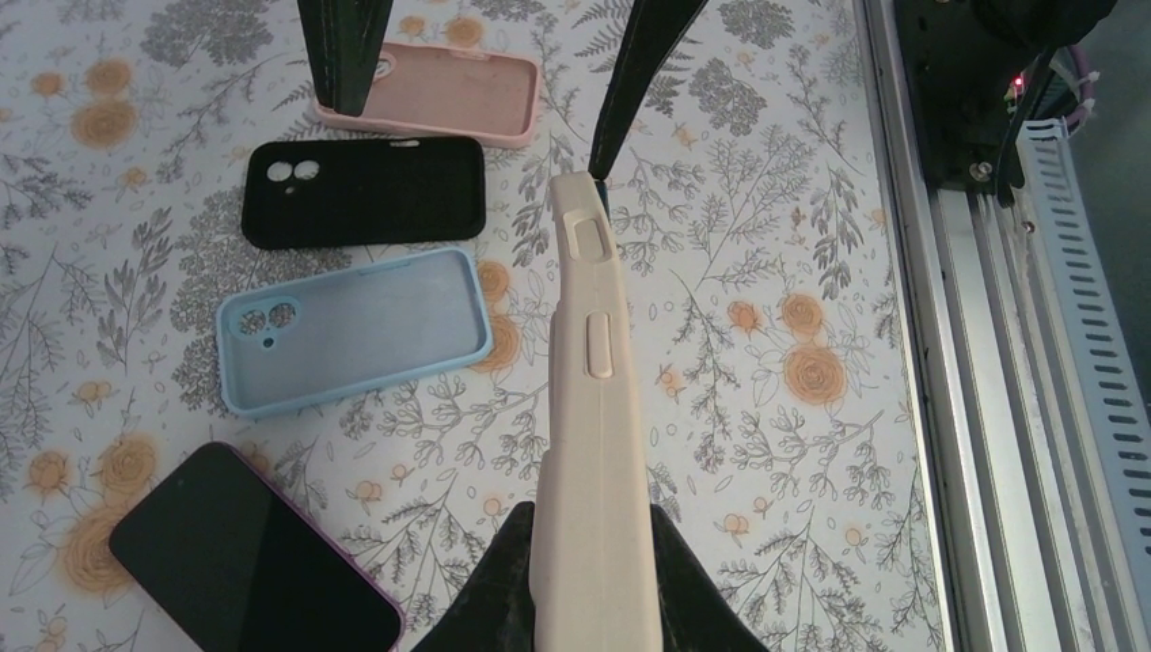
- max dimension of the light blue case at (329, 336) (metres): 0.154
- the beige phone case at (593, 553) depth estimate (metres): 0.064
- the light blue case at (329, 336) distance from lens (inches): 13.8
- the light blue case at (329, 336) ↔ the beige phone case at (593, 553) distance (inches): 12.7
